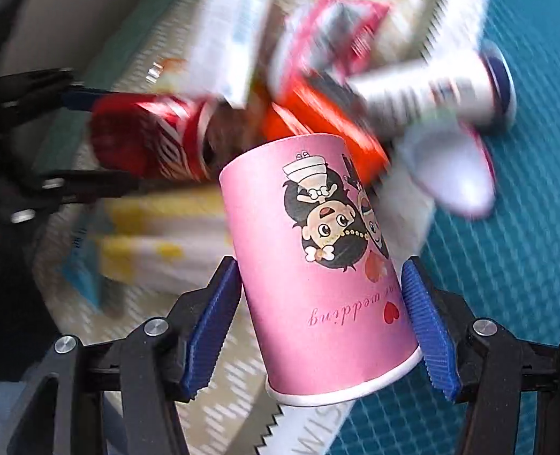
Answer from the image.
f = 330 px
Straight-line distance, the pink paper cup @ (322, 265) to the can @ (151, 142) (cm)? 14.3
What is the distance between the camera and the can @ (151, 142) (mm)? 189
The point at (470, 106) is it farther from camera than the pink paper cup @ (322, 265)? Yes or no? Yes
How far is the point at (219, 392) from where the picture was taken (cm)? 22.4
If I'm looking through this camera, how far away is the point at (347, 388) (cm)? 9.3
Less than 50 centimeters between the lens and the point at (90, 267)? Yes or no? Yes
